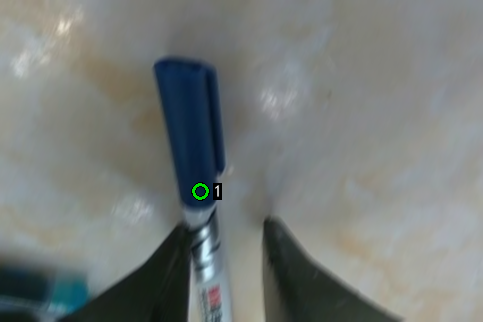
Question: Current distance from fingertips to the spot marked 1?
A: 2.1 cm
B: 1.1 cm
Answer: A: 2.1 cm

